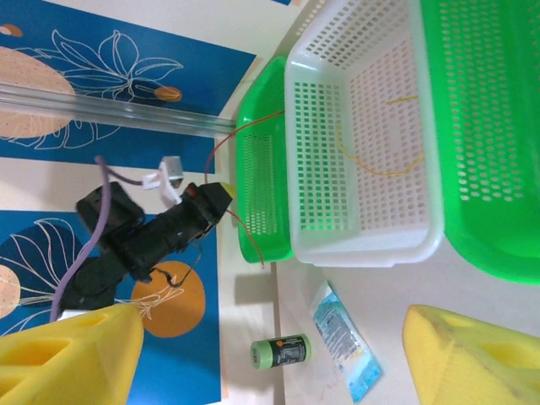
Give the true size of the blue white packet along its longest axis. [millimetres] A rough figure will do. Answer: about 173 mm
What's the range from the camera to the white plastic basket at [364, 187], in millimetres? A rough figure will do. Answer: about 511 mm
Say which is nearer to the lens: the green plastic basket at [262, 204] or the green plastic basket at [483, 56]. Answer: the green plastic basket at [483, 56]
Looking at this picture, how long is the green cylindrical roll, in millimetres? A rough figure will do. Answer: about 117 mm
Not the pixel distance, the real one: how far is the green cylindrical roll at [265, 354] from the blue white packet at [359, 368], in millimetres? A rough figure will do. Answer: about 178 mm
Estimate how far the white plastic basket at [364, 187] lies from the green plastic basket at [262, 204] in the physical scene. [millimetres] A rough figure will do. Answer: about 303 mm
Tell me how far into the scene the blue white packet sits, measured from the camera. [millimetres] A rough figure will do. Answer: about 500 mm
